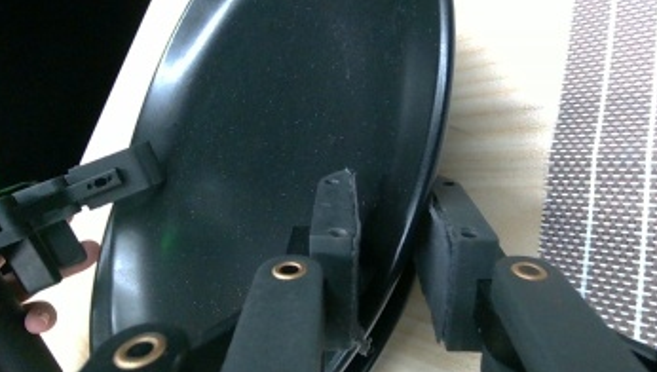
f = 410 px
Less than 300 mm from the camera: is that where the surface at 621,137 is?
Yes
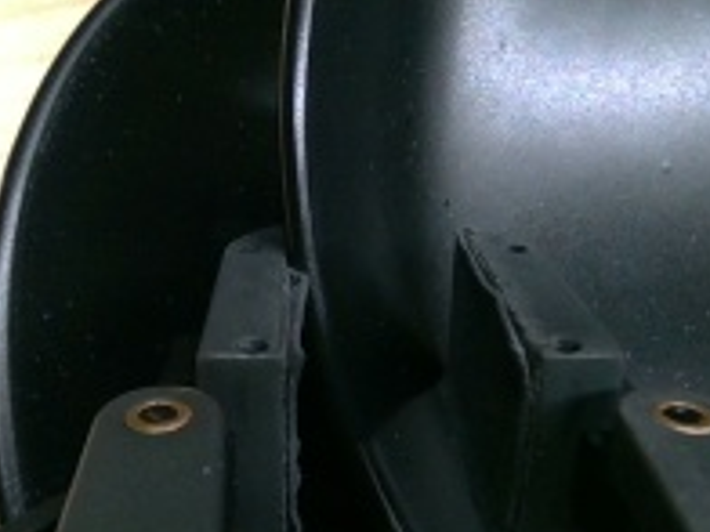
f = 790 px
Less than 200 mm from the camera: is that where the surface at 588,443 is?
Yes
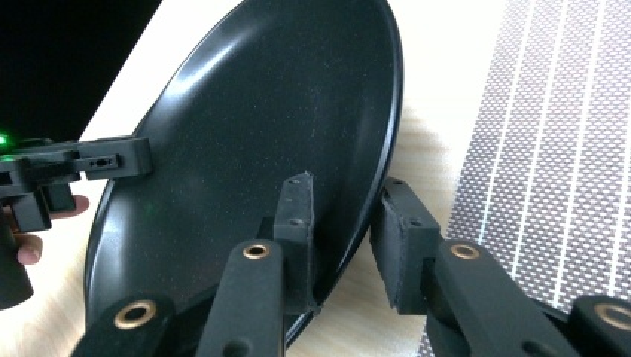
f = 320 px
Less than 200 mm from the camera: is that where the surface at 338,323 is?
Yes
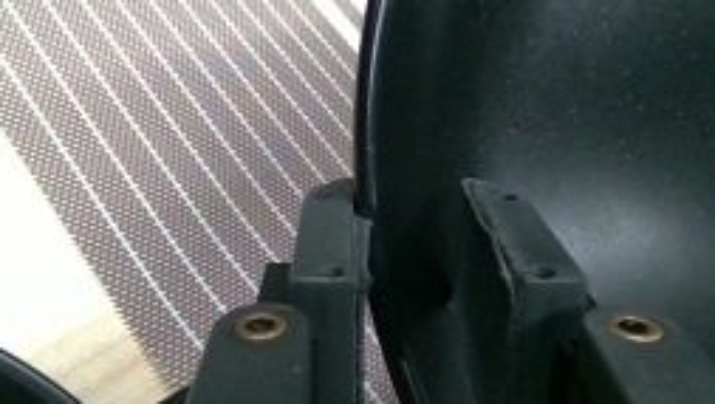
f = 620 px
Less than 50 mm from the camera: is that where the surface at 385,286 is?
No
